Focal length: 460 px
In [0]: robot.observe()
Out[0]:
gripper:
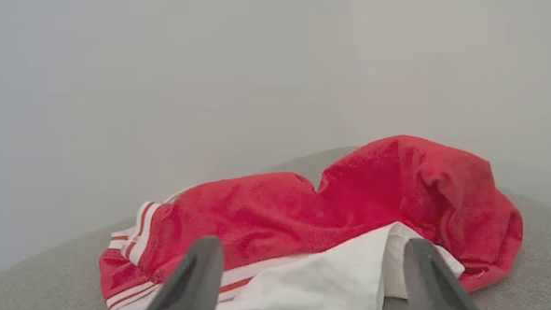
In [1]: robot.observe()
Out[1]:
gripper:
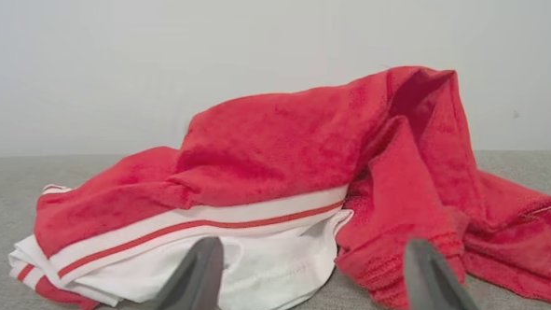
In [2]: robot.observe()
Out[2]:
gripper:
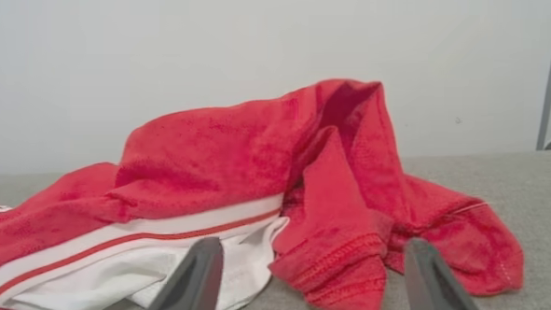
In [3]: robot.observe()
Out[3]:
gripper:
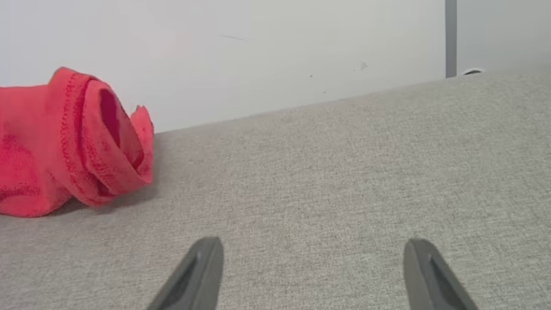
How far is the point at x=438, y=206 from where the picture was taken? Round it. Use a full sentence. In camera coordinates, the point at x=438, y=206 has a depth of 22 centimeters.
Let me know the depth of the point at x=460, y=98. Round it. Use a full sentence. The point at x=460, y=98 appears at a camera distance of 33 centimeters.
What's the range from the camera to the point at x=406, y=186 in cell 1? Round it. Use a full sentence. Looking through the camera, the point at x=406, y=186 in cell 1 is about 22 centimeters away.
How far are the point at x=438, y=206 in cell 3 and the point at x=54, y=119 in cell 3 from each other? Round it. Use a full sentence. Measured point to point, the point at x=438, y=206 in cell 3 and the point at x=54, y=119 in cell 3 are 19 centimeters apart.
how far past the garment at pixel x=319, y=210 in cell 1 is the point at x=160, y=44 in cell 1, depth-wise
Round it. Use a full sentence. Seen from the camera, the point at x=160, y=44 in cell 1 lies further off than the garment at pixel x=319, y=210 in cell 1 by about 32 centimeters.
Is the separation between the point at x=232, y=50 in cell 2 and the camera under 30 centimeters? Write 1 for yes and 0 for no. 0
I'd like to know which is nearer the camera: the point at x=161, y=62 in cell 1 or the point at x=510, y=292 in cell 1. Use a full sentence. Of the point at x=510, y=292 in cell 1 and the point at x=161, y=62 in cell 1, the one nearer the lens is the point at x=510, y=292 in cell 1.
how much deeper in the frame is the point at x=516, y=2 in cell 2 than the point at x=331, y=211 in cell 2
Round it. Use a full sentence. The front-to-back separation from the point at x=331, y=211 in cell 2 back to the point at x=516, y=2 in cell 2 is 26 centimeters.
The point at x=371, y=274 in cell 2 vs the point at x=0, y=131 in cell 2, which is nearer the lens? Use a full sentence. Of the point at x=371, y=274 in cell 2 and the point at x=0, y=131 in cell 2, the camera is closer to the point at x=371, y=274 in cell 2.
